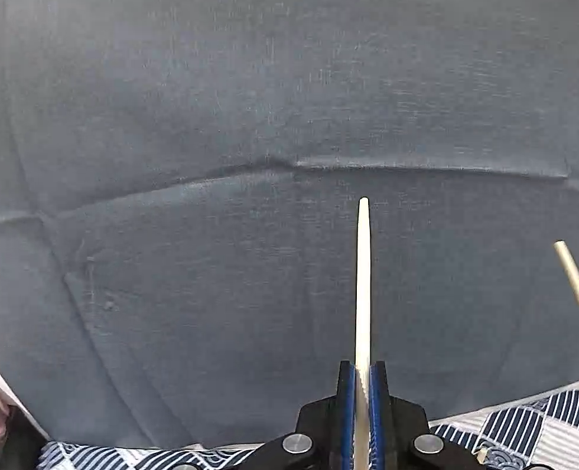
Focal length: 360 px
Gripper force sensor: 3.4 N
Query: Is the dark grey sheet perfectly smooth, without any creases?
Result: No, it has visible creases.
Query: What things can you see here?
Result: Gripper, pale sticks, dark grey sheet, patterned fabric
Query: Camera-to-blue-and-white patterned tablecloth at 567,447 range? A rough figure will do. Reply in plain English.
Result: Around 30 centimetres.
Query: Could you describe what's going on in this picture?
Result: A black gripper with blue-lined jaws is holding a thin, pale stick upright in front of a creased dark grey sheet. Part of another pale stick shows at the right edge, and a dark blue and white patterned fabric runs along the bottom.
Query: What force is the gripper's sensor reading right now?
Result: 3.4 N
